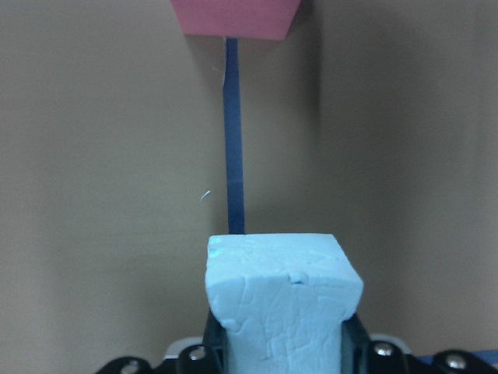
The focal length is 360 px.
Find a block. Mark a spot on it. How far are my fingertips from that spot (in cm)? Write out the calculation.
Where the fingertips would meet: at (279, 318), depth ≈ 16.0 cm
Block: at (282, 291), depth ≈ 13.0 cm
Ahead = object depth − fingertip depth = 13.0 − 16.0 = -3.0 cm
Right of the fingertips ≈ -0.1 cm
Down from the fingertips ≈ -2.0 cm
Total distance = √(ahead² + right² + down²) = √((-3.0)² + (-0.1)² + (-2.0)²) = 3.6 cm
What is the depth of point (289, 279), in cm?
13.0
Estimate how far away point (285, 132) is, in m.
0.217
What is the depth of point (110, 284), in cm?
21.7
